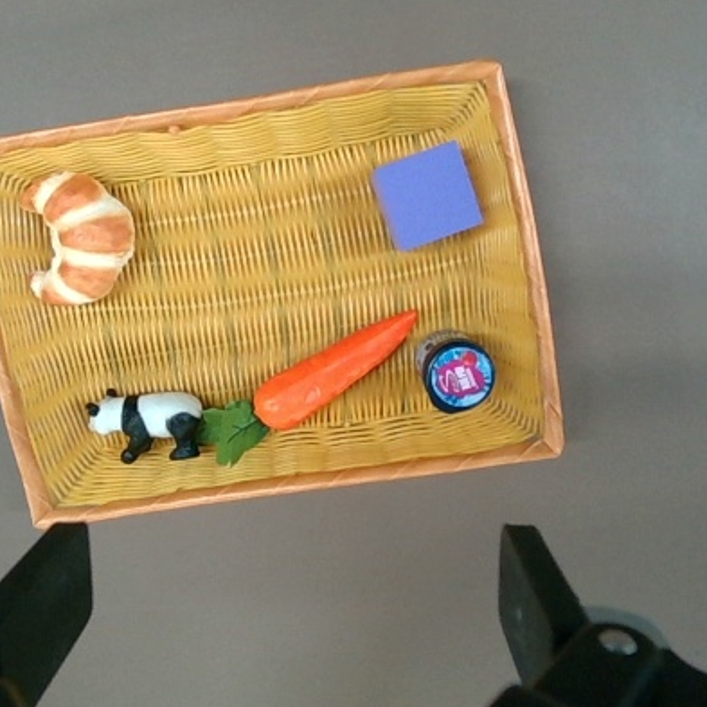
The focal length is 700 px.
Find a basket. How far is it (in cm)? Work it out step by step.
Pixel: (267, 258)
Edges: (226, 102), (289, 491)
Apparent size = sqrt((289 - 226)^2 + (491 - 102)^2) = 394 px
Actual size: about 28.0 cm
Distance from the camera = focal length * actual size / apparent size = 700 * 28.0 / 394 = 49.7 cm
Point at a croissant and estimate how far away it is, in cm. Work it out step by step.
Pixel: (90, 223)
Edges: (73, 172), (87, 303)
Apparent size = sqrt((87 - 73)^2 + (303 - 172)^2) = 132 px
Actual size: about 9.6 cm
Distance from the camera = focal length * actual size / apparent size = 700 * 9.6 / 132 = 50.9 cm
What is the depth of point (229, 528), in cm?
57.4
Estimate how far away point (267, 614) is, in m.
0.580
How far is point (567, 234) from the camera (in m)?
0.547
